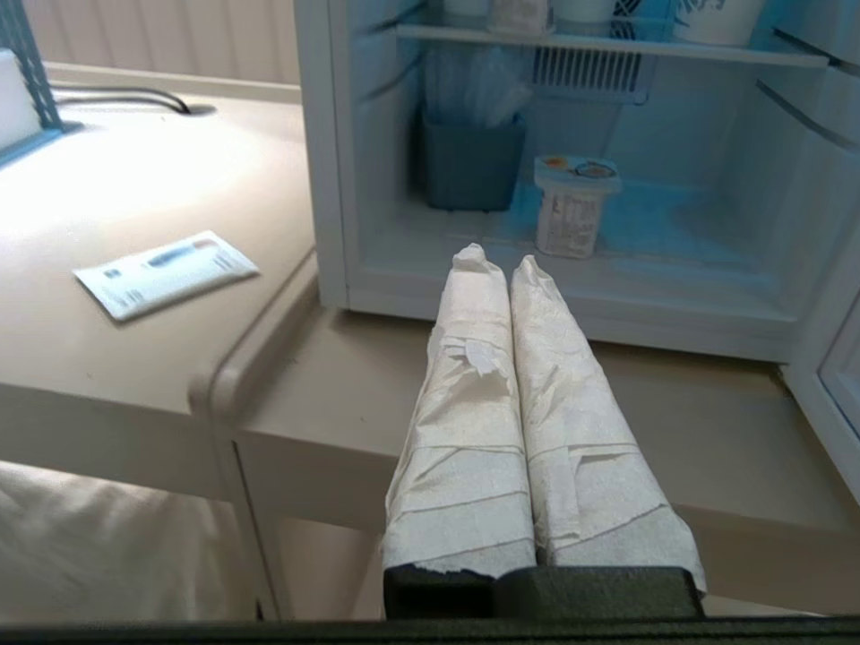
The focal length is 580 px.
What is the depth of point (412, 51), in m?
0.452
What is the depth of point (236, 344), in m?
0.398
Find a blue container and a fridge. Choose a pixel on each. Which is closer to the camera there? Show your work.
Blue container: at (471, 153), depth ≈ 48.3 cm
Fridge: at (809, 238), depth ≈ 39.7 cm
Comparison: 39.7 < 48.3
Closer to the camera: fridge
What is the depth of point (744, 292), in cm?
43.5
